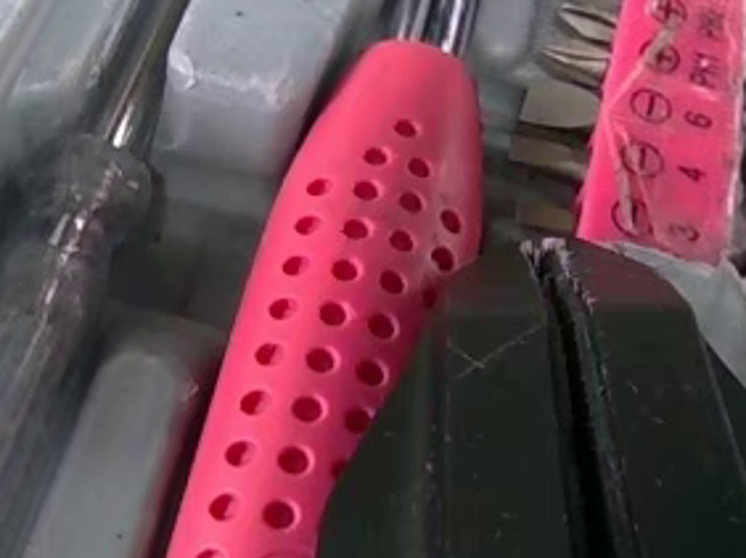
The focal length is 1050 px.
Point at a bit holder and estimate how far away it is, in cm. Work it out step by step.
Location: (667, 64)
Endpoints: (602, 88), (743, 111)
Size in pixels = √((743 - 602)² + (111 - 88)²) = 143 px
Actual size ≈ 1.7 cm
Distance from the camera = focal length · actual size / size in pixels = 1050 · 1.7 / 143 = 12.5 cm
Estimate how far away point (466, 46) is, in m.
0.122
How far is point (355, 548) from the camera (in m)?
0.065
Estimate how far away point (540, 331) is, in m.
0.079
